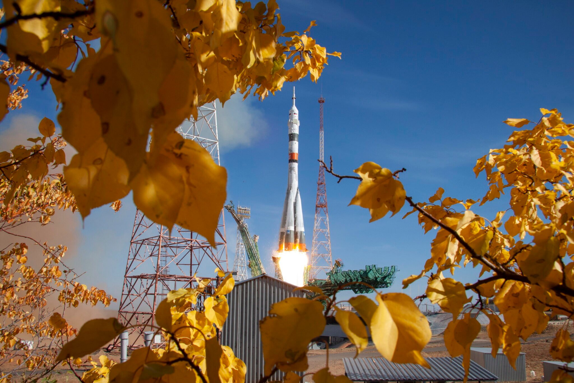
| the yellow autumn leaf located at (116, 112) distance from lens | 24.2 centimeters. |
